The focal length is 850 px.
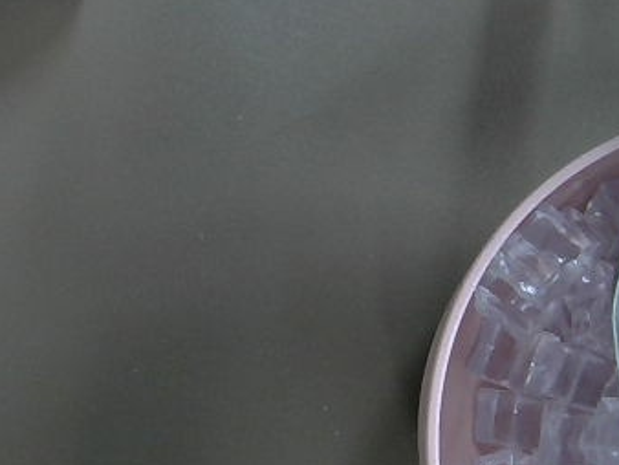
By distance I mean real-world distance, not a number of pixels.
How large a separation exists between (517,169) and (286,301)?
110 mm

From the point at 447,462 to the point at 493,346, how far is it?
4.5 cm

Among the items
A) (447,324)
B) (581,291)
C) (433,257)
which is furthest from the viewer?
(433,257)

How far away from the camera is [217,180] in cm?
34.5

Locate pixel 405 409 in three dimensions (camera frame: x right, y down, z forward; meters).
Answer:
(0.037, 0.070, 0.340)

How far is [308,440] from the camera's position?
333 millimetres

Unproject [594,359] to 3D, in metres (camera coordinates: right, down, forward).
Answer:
(0.095, 0.043, 0.298)

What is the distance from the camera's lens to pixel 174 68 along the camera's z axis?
1.148 ft

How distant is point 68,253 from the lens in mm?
332

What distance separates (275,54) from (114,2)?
0.233 feet

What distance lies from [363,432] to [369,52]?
156 millimetres

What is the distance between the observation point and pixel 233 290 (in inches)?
13.32

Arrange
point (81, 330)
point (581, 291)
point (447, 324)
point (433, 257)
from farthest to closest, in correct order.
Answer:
point (433, 257) → point (81, 330) → point (581, 291) → point (447, 324)

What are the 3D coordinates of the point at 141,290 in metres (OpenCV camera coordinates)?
(-0.067, 0.023, 0.333)

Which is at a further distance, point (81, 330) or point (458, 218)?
point (458, 218)

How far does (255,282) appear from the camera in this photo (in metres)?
0.34

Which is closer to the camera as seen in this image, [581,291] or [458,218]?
[581,291]

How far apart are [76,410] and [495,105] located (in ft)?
0.70

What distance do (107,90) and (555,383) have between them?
0.675 feet

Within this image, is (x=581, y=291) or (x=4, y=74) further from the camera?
(x=4, y=74)

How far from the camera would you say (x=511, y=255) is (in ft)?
0.95

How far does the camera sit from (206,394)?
33.0cm

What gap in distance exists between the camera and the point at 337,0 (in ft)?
1.19
